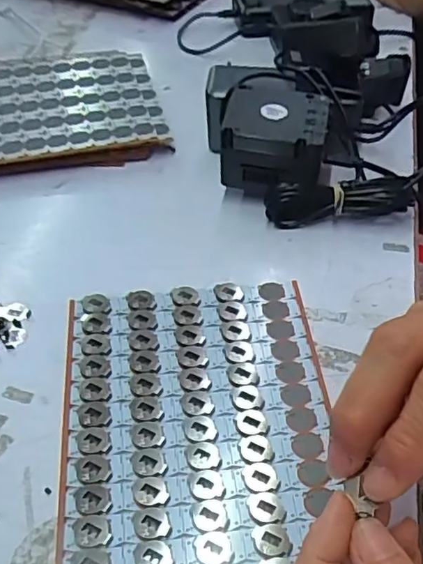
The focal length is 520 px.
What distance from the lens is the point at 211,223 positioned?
0.449 metres

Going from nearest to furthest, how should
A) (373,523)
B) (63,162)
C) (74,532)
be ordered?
1. (373,523)
2. (74,532)
3. (63,162)

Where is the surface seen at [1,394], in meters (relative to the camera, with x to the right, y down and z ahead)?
(-0.127, 0.072, 0.327)

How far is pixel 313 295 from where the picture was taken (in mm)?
377

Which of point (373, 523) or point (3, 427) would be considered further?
point (3, 427)

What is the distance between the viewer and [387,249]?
1.352ft

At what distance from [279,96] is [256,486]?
1.029ft

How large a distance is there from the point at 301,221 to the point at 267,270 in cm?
6.0

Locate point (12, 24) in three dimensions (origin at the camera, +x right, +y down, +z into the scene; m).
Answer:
(-0.220, -0.273, 0.729)

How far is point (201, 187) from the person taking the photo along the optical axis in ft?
1.580

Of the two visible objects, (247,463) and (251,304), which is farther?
(251,304)

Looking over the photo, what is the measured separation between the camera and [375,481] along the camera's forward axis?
16.9cm

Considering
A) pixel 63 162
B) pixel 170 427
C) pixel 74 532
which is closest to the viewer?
pixel 74 532

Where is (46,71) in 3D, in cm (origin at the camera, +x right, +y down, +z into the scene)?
(-15.2, -18.5, 59.2)

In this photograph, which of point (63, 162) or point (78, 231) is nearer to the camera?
point (78, 231)

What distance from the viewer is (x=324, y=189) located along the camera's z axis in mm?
423

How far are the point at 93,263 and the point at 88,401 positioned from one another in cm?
12.6

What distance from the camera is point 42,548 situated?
251 millimetres

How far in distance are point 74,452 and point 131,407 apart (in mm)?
42

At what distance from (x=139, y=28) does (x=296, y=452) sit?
1.931 ft

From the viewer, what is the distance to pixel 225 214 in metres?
0.454

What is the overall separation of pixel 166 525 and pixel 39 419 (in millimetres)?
108

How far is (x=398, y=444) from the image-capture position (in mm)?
165
